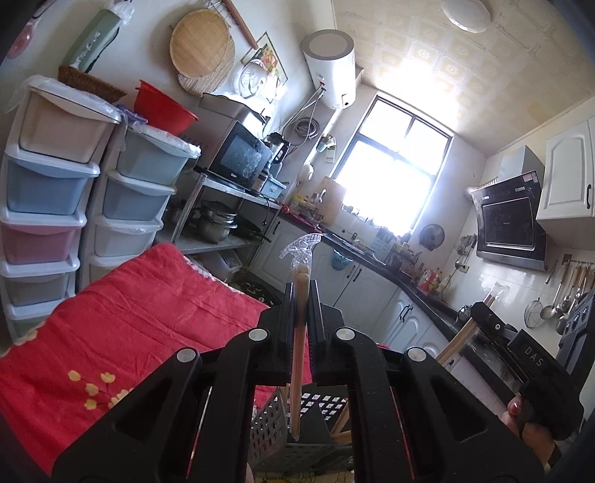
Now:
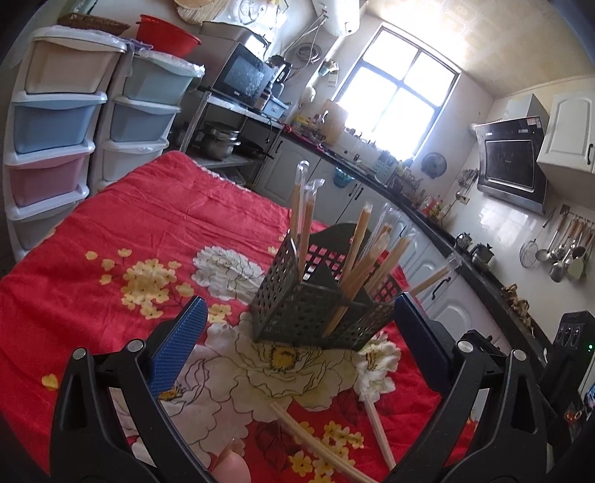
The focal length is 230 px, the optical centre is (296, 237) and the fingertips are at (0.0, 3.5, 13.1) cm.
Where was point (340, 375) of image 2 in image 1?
out of view
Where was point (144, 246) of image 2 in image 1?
[128, 371]
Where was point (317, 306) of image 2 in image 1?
[309, 454]
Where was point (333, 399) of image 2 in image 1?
out of view
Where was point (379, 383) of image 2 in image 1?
out of view
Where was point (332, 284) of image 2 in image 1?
[325, 433]
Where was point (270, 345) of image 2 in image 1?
[261, 478]
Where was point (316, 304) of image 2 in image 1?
[308, 453]
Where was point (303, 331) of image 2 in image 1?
[295, 467]
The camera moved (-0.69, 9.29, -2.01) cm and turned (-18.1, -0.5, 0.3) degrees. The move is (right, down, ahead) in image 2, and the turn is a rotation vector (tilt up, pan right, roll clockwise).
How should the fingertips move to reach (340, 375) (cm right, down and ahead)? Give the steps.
Match in image 1: out of view, so can't triangulate
Estimated depth ≈ 26.0 cm
Right of the camera ≈ 5.8 cm
Down from the camera ≈ 18.2 cm
From the fingertips = (right, down, depth) − fingertips = (5.8, 18.2, 26.0) − (0.0, 3.5, 13.1) = (5.8, 14.7, 12.9) cm
Between the fingers? no
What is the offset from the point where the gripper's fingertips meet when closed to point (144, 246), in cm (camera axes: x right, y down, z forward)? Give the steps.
Match in image 1: (128, 371)
Lens distortion: too large to triangulate
Estimated depth ≈ 26.6 cm
Right of the camera ≈ -21.0 cm
Down from the camera ≈ 1.3 cm
From the fingertips = (right, down, depth) − fingertips = (-21.0, 1.3, 26.6) − (0.0, 3.5, 13.1) = (-21.0, -2.2, 13.5) cm
Between the fingers? no
